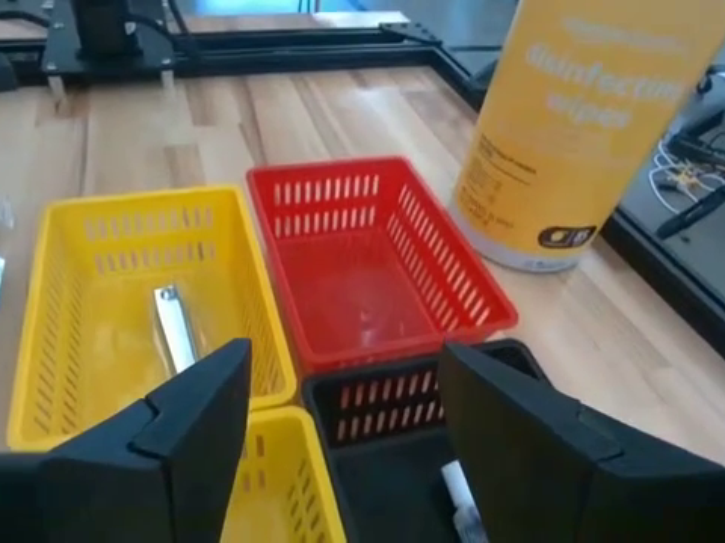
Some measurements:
In the gripper frame, what is the left/right and up/down move toward the yellow basket at pixel [88, 394]? Measure in meters. Roughly is fine. -> 0.13 to the left; 0.09 down
Find how much the black basket at pixel [404, 400] is above or below the end effector axis, per the wrist camera. Measure in meters. Roughly is fine. -> 0.08 down
how far is the red basket at pixel [435, 294] away from the gripper tips
Measure in meters. Roughly is fine. Number only. -> 0.21
From the fingertips, how far forward (along the gripper axis) is the black basket at pixel [404, 400]? Measure in meters. Roughly is fine. Number only. -> 0.10
How far sideways must you move the gripper to be aligned with the black basket at pixel [404, 400]? Measure in meters. Roughly is fine. -> 0.03 to the right
